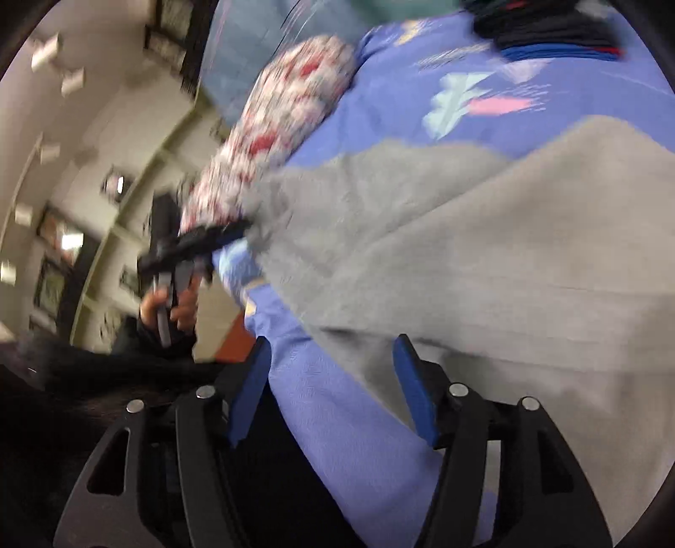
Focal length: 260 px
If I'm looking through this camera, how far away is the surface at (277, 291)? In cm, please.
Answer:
Roughly 28.6 centimeters from the viewpoint.
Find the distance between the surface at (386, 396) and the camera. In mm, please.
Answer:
Somewhere near 147 millimeters.
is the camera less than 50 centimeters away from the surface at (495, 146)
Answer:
yes
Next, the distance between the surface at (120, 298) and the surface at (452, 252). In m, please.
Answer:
approx 2.569 meters
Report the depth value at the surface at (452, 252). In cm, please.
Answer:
The depth is 17.3 centimeters.
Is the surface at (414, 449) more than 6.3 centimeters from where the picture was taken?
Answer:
yes
